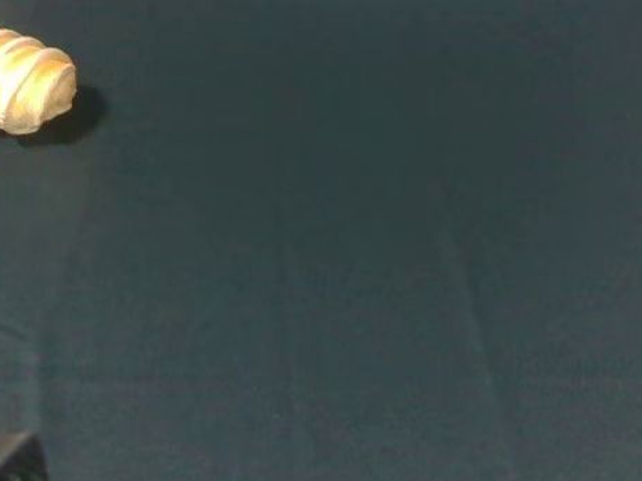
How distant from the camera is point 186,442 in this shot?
1.273ft

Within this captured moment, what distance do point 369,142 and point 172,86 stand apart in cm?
13.8

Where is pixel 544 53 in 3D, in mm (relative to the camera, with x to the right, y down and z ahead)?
(158, -132, 591)

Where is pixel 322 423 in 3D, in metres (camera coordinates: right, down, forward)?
(0.001, 0.087, 0.395)

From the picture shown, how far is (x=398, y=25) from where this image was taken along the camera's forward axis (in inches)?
24.04

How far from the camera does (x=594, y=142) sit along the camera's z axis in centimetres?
53.0

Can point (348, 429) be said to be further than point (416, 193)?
No

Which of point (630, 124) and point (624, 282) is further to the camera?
point (630, 124)

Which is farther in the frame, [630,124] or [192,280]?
[630,124]

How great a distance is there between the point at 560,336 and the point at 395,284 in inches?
3.52

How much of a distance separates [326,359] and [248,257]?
0.079 metres

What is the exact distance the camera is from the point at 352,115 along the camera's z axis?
54.3cm

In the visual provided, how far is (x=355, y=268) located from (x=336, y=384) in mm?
75

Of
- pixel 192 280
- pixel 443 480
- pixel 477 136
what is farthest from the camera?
pixel 477 136

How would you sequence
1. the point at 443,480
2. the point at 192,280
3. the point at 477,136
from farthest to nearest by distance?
the point at 477,136, the point at 192,280, the point at 443,480

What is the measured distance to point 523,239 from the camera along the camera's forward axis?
0.474m

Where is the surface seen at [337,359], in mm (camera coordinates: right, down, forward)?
(8, 60, 419)

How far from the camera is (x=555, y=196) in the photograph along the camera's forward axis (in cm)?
49.7

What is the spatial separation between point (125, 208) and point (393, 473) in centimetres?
21.8

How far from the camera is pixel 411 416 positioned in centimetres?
39.8

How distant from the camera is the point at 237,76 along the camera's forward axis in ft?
1.856

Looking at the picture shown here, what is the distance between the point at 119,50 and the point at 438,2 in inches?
9.33

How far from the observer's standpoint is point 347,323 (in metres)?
0.433
